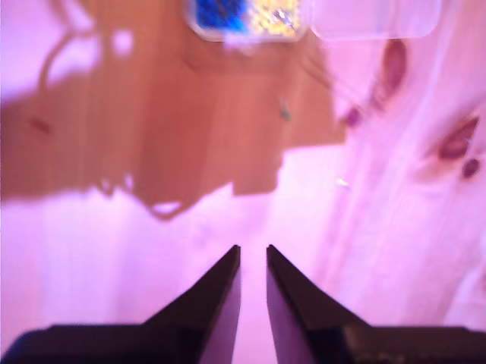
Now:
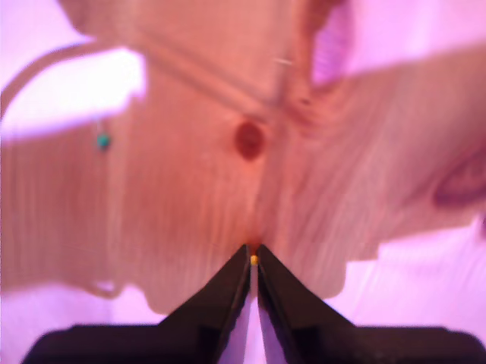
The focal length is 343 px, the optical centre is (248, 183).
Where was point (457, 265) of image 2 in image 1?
[448, 194]
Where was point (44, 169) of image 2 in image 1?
[254, 127]
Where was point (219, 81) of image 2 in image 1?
[343, 86]
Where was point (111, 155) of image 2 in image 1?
[287, 121]
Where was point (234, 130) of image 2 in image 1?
[346, 112]
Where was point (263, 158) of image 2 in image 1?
[357, 127]
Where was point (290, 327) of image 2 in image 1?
on the gripper
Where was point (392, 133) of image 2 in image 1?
[420, 117]
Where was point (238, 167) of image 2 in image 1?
[345, 131]
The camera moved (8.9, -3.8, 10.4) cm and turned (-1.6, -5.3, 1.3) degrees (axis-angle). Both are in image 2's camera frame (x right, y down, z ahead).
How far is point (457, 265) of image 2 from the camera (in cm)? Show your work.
Match in image 1: (448, 194)
Lens distortion: small
Corrected for the turn = (448, 194) rotated by (1.6, 5.3, -1.3) degrees = (493, 180)
Shift in y = 180 - 265 = -85 px
Pixels from centre = 180 - 183 = -3 px
Depth = (focal length * move down - pixels from centre * move ahead) / shift = (343 * (-3.8) - (-3) * 10.4) / (-85) = (-1303.4 - (-31.2)) / (-85) = -1272.2 / (-85) = 15.0 cm
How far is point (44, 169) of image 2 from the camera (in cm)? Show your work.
Match in image 1: (254, 127)
Lens distortion: small
Corrected for the turn = (254, 127) rotated by (1.6, 5.3, -1.3) degrees = (285, 116)
Shift in x = 285 - 44 = 241 px
Pixels from centre = 285 - 248 = 37 px
Depth = (focal length * move right - pixels from centre * move ahead) / shift = (343 * 8.9 - 37 * 10.4) / 241 = (3052.7 - 384.8) / 241 = 2667.9 / 241 = 11.1 cm
